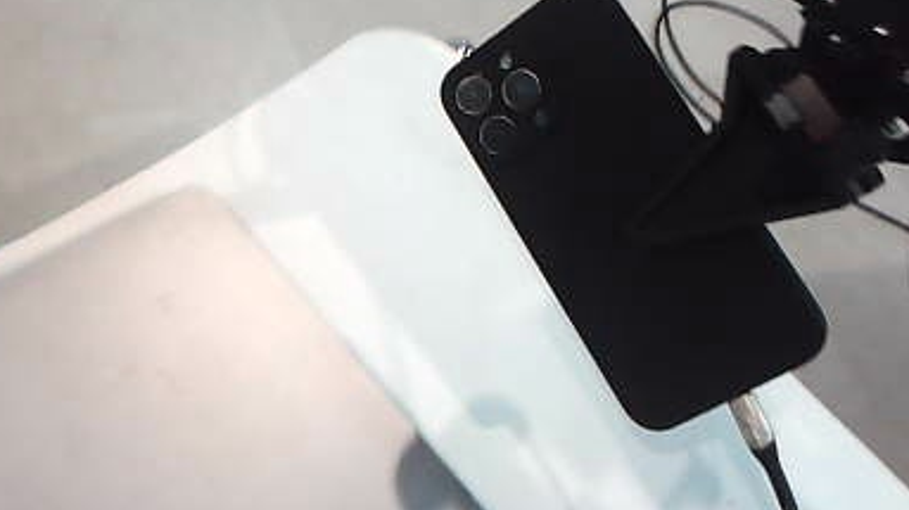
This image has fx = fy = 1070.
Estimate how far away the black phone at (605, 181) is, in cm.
38.7
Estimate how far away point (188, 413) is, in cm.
41.7
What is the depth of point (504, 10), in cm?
171.1
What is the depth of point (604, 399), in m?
0.498
